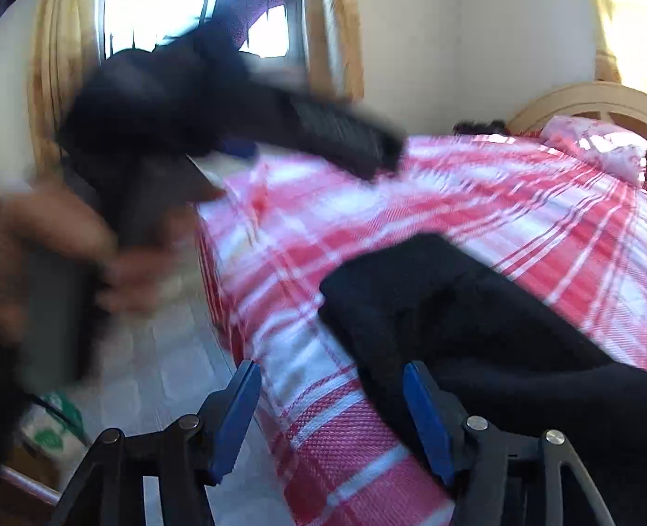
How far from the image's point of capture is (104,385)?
0.805 m

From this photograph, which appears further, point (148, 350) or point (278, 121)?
point (148, 350)

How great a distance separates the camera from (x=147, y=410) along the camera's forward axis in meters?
0.740

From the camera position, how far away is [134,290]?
0.104m

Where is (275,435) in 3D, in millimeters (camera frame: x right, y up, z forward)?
(-30, -103, 148)

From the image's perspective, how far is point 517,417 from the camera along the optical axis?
11.3 centimetres

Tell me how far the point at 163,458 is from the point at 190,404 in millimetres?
912

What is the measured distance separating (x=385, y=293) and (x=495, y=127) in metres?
1.808

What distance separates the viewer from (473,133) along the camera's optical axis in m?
1.388

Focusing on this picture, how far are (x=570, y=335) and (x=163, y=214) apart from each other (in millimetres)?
237

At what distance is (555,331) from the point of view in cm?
13.8

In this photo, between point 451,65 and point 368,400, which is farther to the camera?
point 451,65

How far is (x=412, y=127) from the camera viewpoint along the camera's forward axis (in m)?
1.663

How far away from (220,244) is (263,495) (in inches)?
26.16

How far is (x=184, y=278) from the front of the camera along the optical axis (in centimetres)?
132.9

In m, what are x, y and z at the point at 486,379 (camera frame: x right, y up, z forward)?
(0.093, -0.064, 0.134)

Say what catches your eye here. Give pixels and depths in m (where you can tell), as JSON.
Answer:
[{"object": "green-printed box", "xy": [52, 426]}, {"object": "pants", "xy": [467, 314], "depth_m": 0.172}]

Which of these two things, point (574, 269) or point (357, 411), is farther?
point (574, 269)
